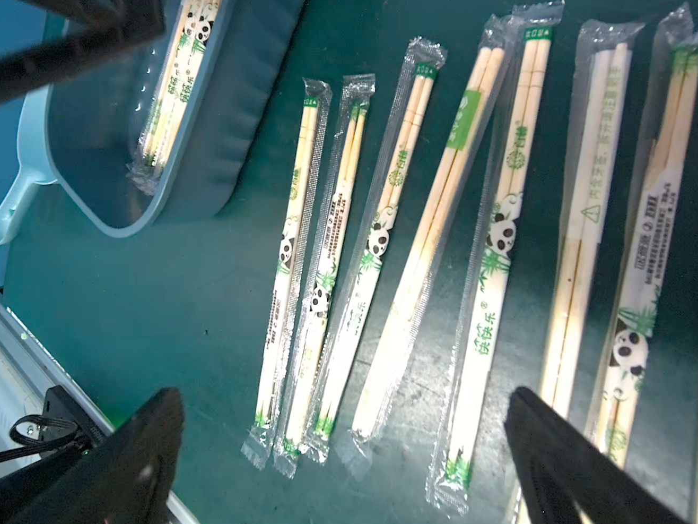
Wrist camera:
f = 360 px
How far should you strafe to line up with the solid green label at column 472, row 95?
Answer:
6.6cm right or so.
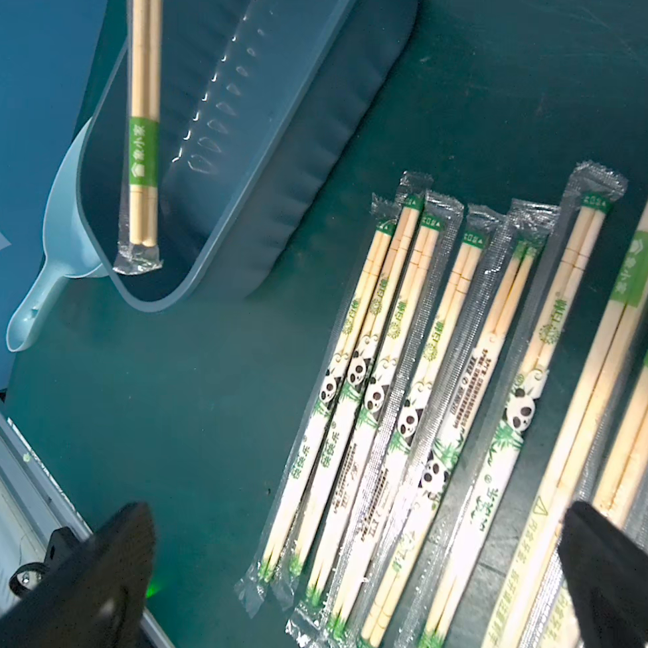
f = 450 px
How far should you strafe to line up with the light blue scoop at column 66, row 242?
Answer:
25.4cm left or so.
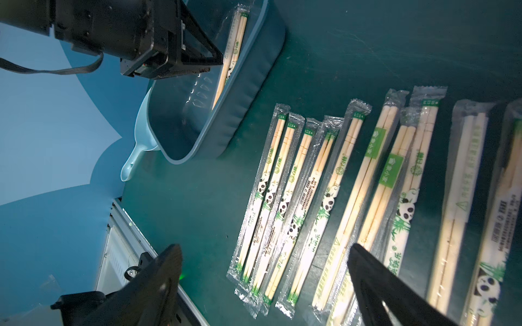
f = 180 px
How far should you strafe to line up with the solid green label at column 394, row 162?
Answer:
11.9cm right or so.
